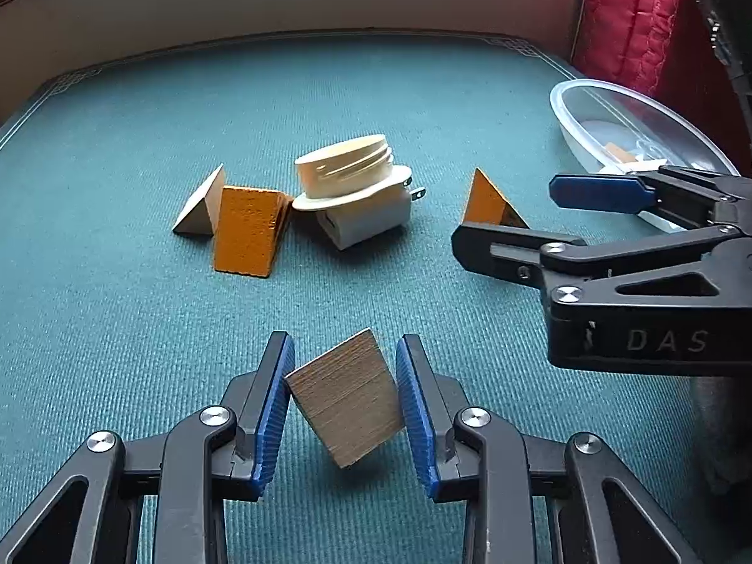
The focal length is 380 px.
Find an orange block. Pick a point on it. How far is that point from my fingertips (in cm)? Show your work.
Where the fingertips would meet: at (341, 343), depth ≈ 13.1 cm
Orange block: at (253, 216), depth ≈ 18.4 cm
Ahead = object depth − fingertip depth = 18.4 − 13.1 = 5.3 cm
Right of the fingertips ≈ -4.3 cm
Down from the fingertips ≈ -4.8 cm
Total distance = √(ahead² + right² + down²) = √(5.3² + (-4.3)² + (-4.8)²) = 8.3 cm
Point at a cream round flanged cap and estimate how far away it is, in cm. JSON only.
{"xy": [350, 170], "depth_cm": 18.2}
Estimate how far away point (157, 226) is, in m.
0.21
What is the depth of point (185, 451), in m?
0.07
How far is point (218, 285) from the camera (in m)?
0.18
